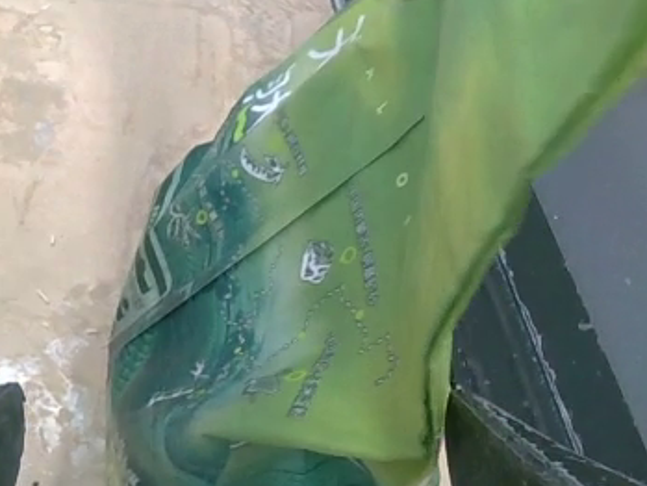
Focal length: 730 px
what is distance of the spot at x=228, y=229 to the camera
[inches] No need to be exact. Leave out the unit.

10

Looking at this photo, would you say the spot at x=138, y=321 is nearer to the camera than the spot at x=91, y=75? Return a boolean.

True

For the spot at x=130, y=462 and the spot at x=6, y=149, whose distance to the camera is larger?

spot at x=6, y=149

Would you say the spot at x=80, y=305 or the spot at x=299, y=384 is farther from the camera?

spot at x=80, y=305

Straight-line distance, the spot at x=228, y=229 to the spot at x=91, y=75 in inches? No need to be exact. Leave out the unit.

11

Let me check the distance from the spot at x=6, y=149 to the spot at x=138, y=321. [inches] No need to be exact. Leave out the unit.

8

